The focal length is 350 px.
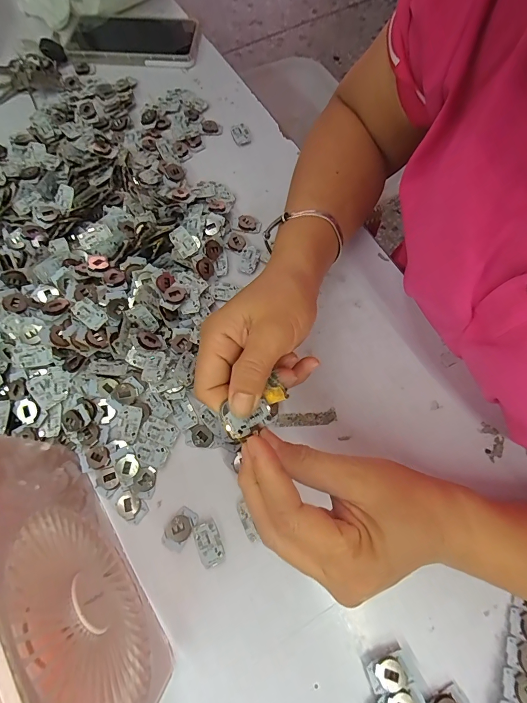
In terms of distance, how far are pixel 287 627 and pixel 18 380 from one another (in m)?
0.29

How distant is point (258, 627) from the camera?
251 mm

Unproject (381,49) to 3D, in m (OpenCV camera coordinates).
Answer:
(0.096, -0.246, 0.284)

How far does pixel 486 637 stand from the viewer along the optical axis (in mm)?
248

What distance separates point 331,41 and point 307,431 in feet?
6.35

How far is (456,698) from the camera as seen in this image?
23.5cm

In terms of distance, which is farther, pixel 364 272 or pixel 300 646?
pixel 364 272

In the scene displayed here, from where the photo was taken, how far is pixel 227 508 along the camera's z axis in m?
0.28

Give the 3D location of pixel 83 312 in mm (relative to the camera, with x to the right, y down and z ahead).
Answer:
(-153, -33, 298)

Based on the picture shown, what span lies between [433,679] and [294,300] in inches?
10.88

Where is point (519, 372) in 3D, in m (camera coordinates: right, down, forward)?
(0.148, 0.012, 0.202)

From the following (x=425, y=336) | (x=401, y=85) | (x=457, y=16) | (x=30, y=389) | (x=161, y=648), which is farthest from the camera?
(x=425, y=336)

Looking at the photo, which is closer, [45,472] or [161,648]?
[161,648]

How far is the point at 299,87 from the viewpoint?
69.2cm

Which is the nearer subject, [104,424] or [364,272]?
[104,424]

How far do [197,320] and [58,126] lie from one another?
0.30 meters

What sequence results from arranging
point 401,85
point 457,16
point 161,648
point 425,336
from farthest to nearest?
point 425,336 → point 401,85 → point 161,648 → point 457,16

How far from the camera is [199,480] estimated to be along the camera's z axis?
11.21 inches

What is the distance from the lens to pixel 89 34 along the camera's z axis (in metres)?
0.46

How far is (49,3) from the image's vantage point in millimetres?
439

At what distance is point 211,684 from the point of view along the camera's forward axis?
0.24 metres

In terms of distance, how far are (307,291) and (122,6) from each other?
526 mm

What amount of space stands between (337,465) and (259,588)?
13.4 centimetres
